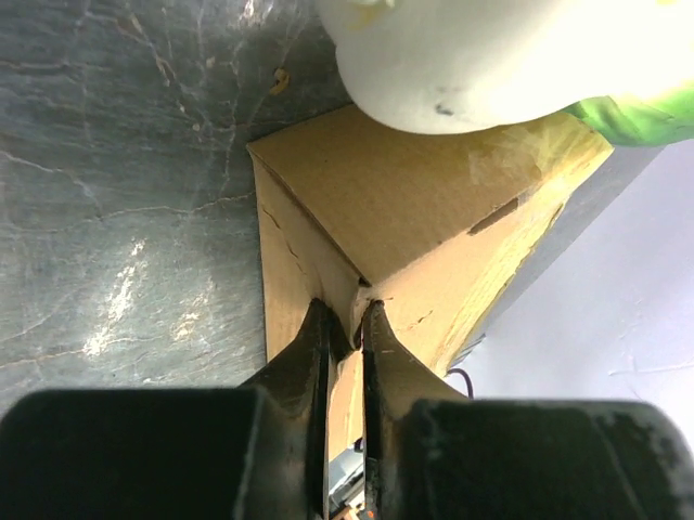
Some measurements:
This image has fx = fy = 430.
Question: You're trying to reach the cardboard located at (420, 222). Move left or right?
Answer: right

